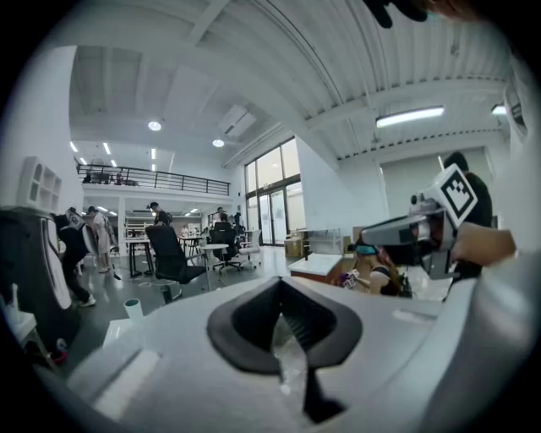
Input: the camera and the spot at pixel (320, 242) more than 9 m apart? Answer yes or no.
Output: no
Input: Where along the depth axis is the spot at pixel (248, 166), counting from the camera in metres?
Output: Around 6.18 m.
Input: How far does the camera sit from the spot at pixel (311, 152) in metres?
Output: About 3.83 m.
